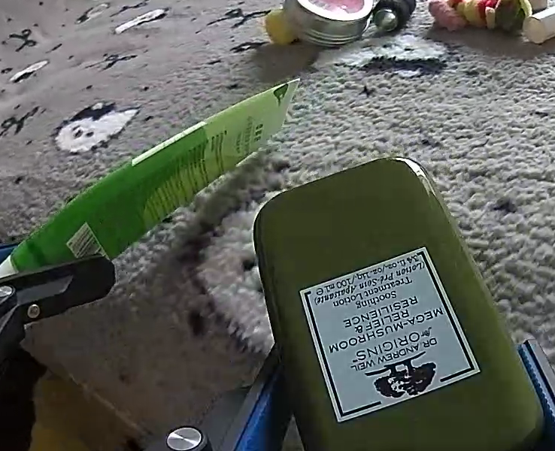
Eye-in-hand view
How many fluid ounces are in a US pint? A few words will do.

16 US fluid ounces

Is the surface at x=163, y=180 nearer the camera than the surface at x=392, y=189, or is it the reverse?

Of the surface at x=163, y=180 and the surface at x=392, y=189, the shallower in depth is the surface at x=392, y=189.

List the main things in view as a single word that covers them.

Toiletries

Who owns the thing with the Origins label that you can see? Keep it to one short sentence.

I can't tell from the photo who owns it.

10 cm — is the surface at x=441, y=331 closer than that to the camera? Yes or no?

Yes.

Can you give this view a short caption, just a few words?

Green tube and olive-green bottle above a carpet

